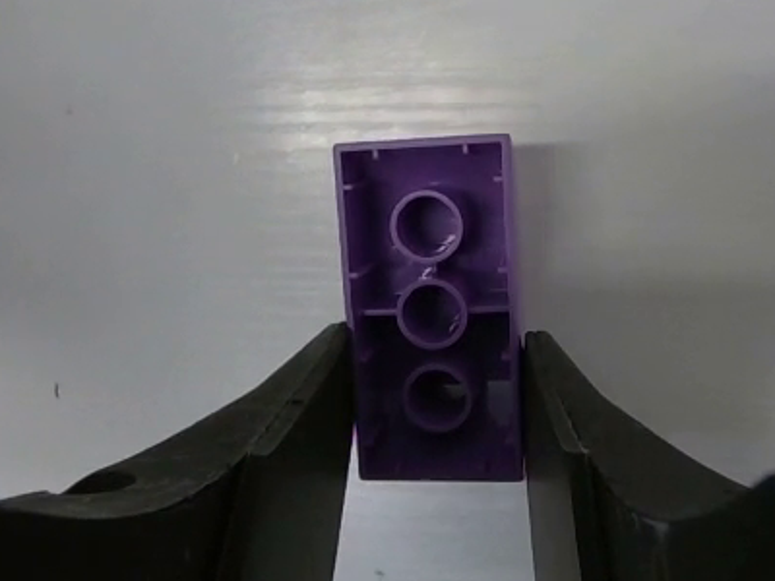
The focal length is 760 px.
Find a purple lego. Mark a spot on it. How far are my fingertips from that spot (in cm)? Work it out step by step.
Where the fingertips would meet: pixel (438, 349), depth: about 14.9 cm
Purple lego: pixel (427, 237), depth: about 13.5 cm
Ahead = object depth - fingertip depth = 13.5 - 14.9 = -1.4 cm
Right of the fingertips: about -0.1 cm
Down from the fingertips: about -2.2 cm
Distance = sqrt(ahead^2 + right^2 + down^2) = sqrt((-1.4)^2 + (-0.1)^2 + (-2.2)^2) = 2.6 cm
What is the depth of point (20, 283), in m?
0.18
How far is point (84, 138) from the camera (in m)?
0.18
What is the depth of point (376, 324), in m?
0.14
